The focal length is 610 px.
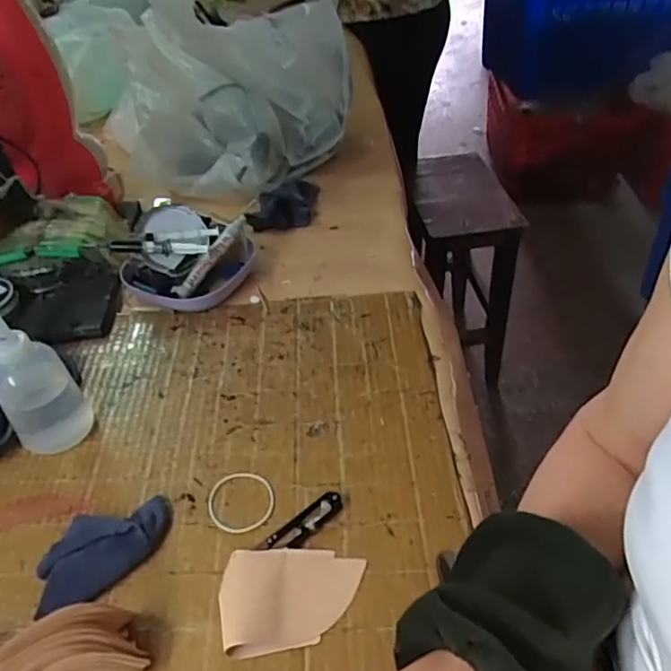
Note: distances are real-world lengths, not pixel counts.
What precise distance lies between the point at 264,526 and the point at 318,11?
0.730m

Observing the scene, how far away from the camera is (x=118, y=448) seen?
0.559 m

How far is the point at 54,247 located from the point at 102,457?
0.929 feet

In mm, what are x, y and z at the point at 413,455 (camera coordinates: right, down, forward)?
(69, 106, 536)

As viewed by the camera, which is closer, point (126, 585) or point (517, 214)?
point (126, 585)

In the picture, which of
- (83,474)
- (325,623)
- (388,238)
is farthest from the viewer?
(388,238)

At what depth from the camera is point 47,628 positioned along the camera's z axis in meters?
0.376

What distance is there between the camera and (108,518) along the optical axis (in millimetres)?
488

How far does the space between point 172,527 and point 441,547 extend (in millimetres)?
217

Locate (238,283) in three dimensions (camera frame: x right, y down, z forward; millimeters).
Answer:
(-111, -60, 693)

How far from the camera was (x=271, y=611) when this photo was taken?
43.8 cm

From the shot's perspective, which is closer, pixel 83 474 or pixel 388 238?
pixel 83 474

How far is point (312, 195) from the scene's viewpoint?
0.850 meters

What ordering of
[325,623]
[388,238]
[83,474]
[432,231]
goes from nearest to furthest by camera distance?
[325,623], [83,474], [388,238], [432,231]

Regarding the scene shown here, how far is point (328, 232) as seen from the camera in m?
0.804

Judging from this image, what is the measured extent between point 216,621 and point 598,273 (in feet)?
5.985

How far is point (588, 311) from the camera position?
6.385ft

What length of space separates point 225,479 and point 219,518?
0.038m

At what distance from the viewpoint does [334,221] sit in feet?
2.662

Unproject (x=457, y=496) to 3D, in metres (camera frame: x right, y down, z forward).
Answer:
(0.102, 0.134, 0.507)

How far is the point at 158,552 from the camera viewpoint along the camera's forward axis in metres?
0.482

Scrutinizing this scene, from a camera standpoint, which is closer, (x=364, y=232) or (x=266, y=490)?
(x=266, y=490)

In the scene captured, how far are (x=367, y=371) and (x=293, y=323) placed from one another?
0.361ft
